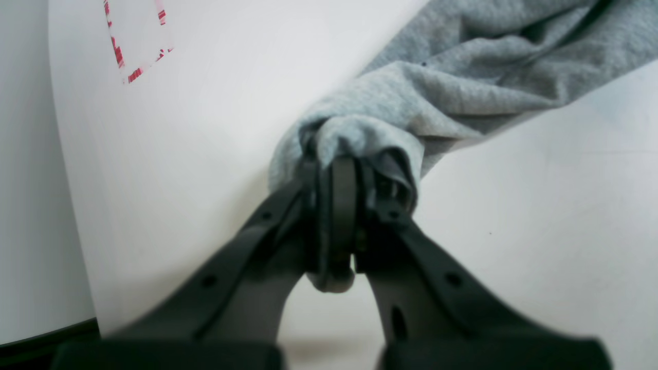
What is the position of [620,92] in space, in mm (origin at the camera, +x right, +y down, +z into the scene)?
(142, -47, 136)

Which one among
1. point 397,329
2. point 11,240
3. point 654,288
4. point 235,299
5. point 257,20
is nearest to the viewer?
point 235,299

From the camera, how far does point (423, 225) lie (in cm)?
17.7

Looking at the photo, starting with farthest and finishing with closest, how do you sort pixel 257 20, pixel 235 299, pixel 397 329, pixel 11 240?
pixel 11 240 > pixel 257 20 > pixel 397 329 > pixel 235 299

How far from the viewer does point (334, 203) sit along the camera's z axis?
0.091m

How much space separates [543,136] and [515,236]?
0.057 metres

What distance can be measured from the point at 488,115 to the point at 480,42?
0.038m

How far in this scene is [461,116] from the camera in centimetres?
15.4

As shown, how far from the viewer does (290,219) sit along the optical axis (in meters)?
0.088

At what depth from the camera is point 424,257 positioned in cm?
7.0

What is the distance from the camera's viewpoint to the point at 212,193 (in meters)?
0.260

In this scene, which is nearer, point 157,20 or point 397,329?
point 397,329

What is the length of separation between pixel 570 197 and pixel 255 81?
232 millimetres

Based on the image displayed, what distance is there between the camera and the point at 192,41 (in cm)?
26.9

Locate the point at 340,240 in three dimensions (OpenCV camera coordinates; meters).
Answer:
(0.002, 0.017, 0.093)

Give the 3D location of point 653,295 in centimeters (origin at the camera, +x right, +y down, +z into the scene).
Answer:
(15.3, 5.2, 13.0)

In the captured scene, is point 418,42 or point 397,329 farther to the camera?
point 418,42

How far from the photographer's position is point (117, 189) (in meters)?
0.320

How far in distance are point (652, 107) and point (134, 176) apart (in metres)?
0.415

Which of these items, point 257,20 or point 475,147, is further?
point 257,20

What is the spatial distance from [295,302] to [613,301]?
19.3 centimetres

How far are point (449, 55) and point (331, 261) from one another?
4.99 inches

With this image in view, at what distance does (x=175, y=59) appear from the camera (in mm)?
280
